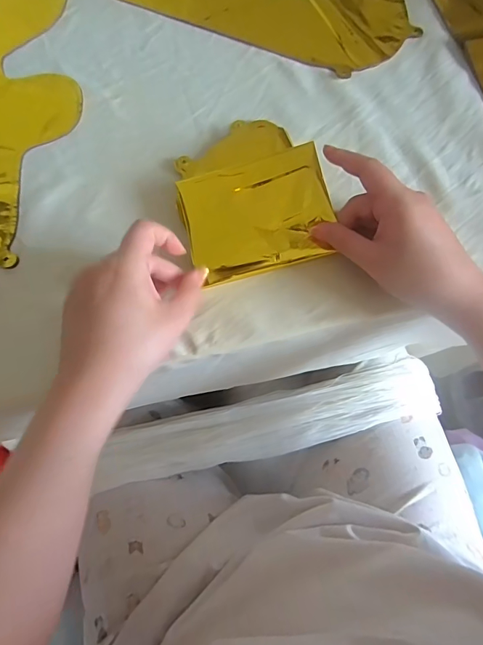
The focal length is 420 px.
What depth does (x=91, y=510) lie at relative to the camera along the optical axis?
0.52 meters

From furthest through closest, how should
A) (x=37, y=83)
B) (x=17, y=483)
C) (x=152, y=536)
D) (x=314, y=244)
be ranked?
(x=152, y=536) → (x=37, y=83) → (x=314, y=244) → (x=17, y=483)

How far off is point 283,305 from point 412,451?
0.28 metres

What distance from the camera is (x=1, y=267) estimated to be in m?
0.37

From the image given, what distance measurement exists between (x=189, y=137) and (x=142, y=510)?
0.42m

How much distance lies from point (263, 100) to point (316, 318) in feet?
0.80

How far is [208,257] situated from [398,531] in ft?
1.14

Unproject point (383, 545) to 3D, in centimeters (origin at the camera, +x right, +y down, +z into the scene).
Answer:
(13.4, 20.9, 41.2)

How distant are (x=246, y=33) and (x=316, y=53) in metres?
0.09

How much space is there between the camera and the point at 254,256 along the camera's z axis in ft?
1.18

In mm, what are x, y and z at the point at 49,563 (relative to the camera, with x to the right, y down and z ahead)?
(-136, 169, 309)

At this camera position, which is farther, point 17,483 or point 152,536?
point 152,536

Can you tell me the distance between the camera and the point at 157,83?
43.4cm

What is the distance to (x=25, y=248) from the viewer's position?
1.239 feet

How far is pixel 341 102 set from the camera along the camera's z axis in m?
0.42

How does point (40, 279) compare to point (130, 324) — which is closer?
point (130, 324)

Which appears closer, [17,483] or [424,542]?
[17,483]

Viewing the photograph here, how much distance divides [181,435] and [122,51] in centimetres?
46.1

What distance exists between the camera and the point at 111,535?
1.641ft

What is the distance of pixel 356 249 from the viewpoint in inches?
13.01

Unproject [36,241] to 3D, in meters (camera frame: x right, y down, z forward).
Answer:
(-0.189, -0.075, 0.381)

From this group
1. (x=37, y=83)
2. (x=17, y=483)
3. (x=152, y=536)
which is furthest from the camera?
(x=152, y=536)

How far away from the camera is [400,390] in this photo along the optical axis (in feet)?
1.78
